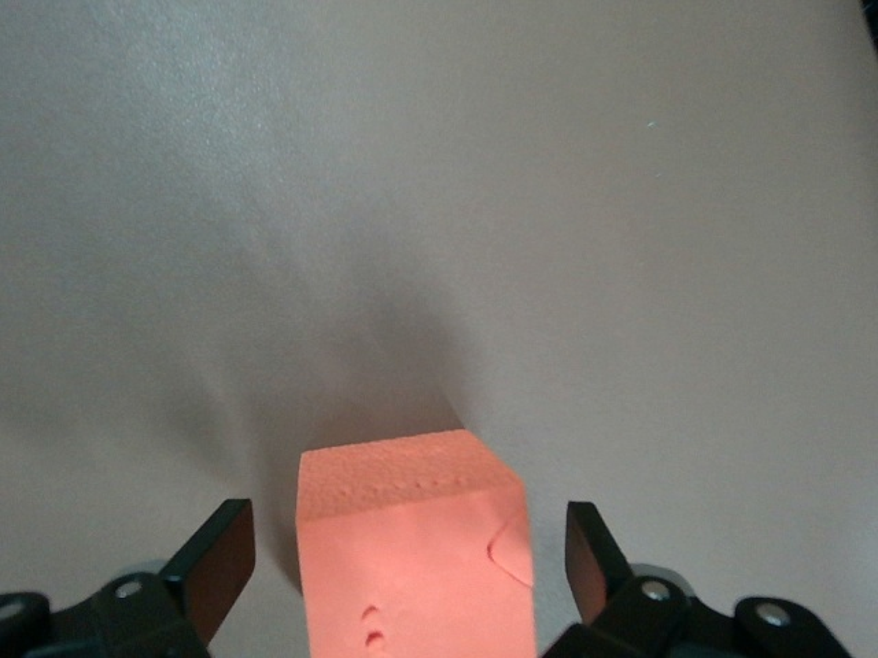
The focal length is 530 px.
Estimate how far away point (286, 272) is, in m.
0.180
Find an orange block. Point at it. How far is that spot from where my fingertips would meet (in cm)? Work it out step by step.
Where the fingertips would meet: at (409, 535), depth ~ 16.4 cm
Orange block: at (416, 562), depth ~ 13.6 cm
Ahead = object depth - fingertip depth = 13.6 - 16.4 = -2.8 cm
Right of the fingertips ~ 0.3 cm
Down from the fingertips ~ -0.4 cm
Straight-line distance = sqrt(ahead**2 + right**2 + down**2) = sqrt((-2.8)**2 + 0.3**2 + (-0.4)**2) = 2.8 cm
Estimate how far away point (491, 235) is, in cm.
19.5
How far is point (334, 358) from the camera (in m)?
0.186
